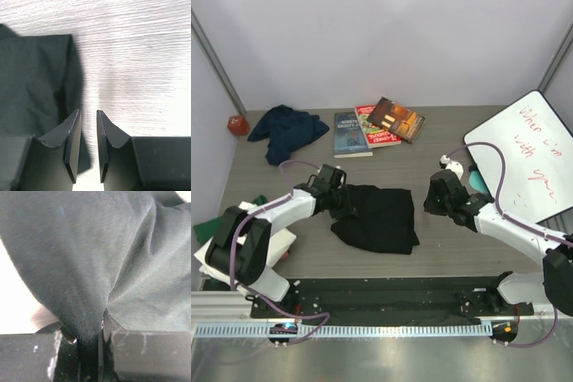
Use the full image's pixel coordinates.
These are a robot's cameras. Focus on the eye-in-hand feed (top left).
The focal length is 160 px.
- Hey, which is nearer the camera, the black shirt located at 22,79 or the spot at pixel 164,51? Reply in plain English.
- The spot at pixel 164,51 is closest.
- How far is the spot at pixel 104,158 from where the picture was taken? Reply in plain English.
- Looks like 7.1 cm.
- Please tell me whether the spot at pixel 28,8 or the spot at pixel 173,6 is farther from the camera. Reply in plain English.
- The spot at pixel 28,8 lies farther out.
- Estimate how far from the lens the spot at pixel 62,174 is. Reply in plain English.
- It's 6.5 cm away.
